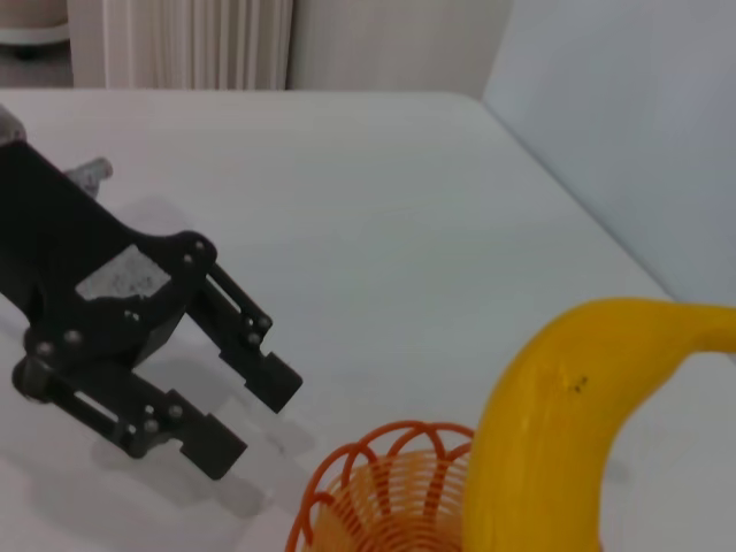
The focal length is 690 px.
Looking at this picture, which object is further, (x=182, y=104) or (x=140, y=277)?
(x=182, y=104)

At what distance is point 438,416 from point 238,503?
0.359ft

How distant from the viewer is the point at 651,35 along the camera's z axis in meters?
0.477

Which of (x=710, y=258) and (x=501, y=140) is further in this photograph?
(x=501, y=140)

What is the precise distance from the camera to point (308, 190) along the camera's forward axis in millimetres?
496

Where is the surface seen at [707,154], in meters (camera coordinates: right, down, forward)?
(0.210, -0.078, 0.444)

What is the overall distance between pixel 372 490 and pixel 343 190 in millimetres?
265

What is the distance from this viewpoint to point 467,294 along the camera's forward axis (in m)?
0.436

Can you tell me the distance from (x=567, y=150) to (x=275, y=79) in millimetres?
1113

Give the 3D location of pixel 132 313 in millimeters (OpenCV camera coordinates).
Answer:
(-77, 11, 223)

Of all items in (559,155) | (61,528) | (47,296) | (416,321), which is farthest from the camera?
(559,155)

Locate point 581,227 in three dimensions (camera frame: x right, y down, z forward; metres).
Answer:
(0.154, -0.038, 0.524)

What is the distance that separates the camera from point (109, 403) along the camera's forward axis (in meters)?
0.218

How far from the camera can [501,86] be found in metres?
0.646

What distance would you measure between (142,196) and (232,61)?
112.1 centimetres

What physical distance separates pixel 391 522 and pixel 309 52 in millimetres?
1311

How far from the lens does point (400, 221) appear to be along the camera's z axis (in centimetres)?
48.8

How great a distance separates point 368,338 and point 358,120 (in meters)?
0.265

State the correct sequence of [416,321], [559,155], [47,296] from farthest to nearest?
[559,155] → [416,321] → [47,296]

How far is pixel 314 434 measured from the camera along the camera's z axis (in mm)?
334

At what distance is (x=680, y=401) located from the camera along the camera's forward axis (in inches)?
15.61

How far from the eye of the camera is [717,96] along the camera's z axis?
0.434m

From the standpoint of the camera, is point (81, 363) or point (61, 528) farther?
point (61, 528)
